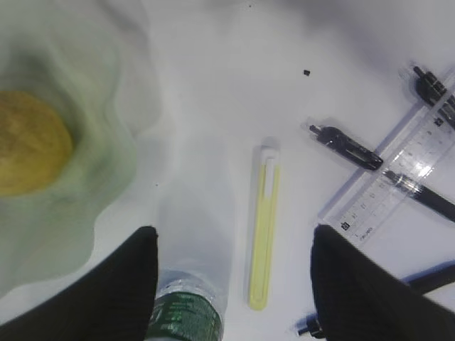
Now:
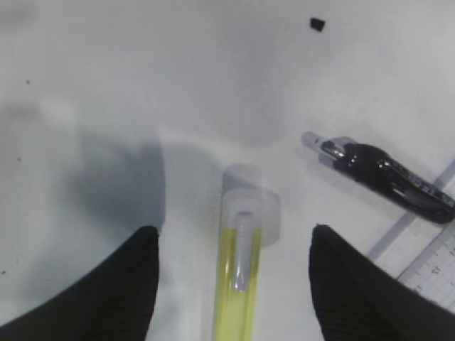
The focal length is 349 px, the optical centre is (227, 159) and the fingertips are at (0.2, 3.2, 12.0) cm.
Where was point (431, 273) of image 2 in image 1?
[370, 197]
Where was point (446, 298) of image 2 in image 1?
[378, 218]
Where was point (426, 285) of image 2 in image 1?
[367, 204]
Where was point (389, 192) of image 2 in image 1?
[346, 154]
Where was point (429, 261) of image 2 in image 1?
[367, 189]
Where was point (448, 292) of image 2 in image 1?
[381, 212]
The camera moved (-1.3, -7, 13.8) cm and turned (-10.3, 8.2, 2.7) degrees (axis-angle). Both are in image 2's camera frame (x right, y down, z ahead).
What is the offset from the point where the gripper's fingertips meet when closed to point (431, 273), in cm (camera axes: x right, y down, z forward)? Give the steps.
Same point in image 1: (370, 197)
Lens distortion: small
With the camera's turn undone = (370, 197) rotated by (10.3, -8.2, -2.7) degrees = (314, 128)
Disparity in y = 128 - 273 = -145 px
Pixels from centre = 128 - 159 = -31 px
Depth = (focal length * move down - pixels from centre * move ahead) / disparity = (349 * (-7) - (-31) * 13.8) / (-145) = (-2443 - (-427.8)) / (-145) = -2015.2 / (-145) = 13.9 cm
Right of the camera = (x - centre x) * depth / focal length = (431 - 227) * 13.9 / 349 = 8.1 cm
Down from the camera = (y - centre y) * depth / focal length = (273 - 159) * 13.9 / 349 = 4.5 cm
From the fingertips = (right, down, depth) - fingertips = (8.1, 4.5, 13.9) - (0.2, 3.2, 12.0) = (7.9, 1.3, 1.9) cm
Would closing now pinch that exact spot? no
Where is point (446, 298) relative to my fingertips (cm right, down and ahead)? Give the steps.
Same point in image 1: (378, 218)
Lens distortion: small
With the camera's turn undone = (378, 218) rotated by (10.3, -8.2, -2.7) degrees = (321, 148)
Disparity in y = 148 - 298 = -150 px
Pixels from centre = 148 - 159 = -11 px
Depth = (focal length * move down - pixels from centre * move ahead) / disparity = (349 * (-7) - (-11) * 13.8) / (-150) = (-2443 - (-151.8)) / (-150) = -2291.2 / (-150) = 15.3 cm
Right of the camera = (x - centre x) * depth / focal length = (446 - 227) * 15.3 / 349 = 9.6 cm
Down from the camera = (y - centre y) * depth / focal length = (298 - 159) * 15.3 / 349 = 6.1 cm
From the fingertips = (right, down, depth) - fingertips = (9.6, 6.1, 15.3) - (0.2, 3.2, 12.0) = (9.4, 2.9, 3.3) cm
Would closing now pinch that exact spot? no
